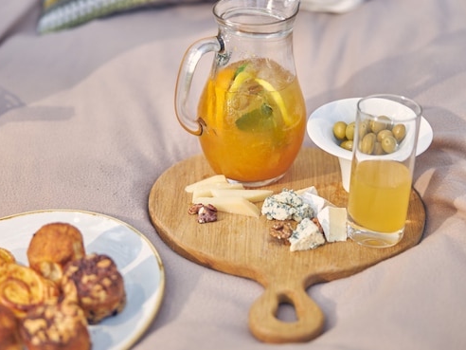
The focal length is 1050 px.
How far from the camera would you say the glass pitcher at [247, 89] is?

Approximately 1041 millimetres.

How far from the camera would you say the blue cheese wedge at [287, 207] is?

Approximately 1042 millimetres.

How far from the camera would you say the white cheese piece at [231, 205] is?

Approximately 1055 millimetres.

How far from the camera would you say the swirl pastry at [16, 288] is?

Approximately 909 millimetres.

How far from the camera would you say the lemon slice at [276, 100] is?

Approximately 1046 millimetres.

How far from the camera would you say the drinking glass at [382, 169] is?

Approximately 985 millimetres.

